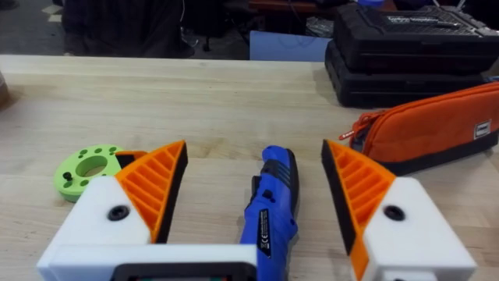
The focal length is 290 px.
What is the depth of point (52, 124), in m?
0.463
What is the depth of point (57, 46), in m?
2.610
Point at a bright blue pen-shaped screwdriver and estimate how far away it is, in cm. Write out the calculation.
Location: (271, 210)
Edge pixels: (245, 210), (294, 216)
Size in pixels = sqrt((294 - 245)^2 + (216 - 210)^2) = 49 px
Actual size ≈ 5.2 cm
Distance from the camera = focal length * actual size / size in pixels = 290 * 5.2 / 49 = 30.8 cm
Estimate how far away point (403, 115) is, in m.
0.337
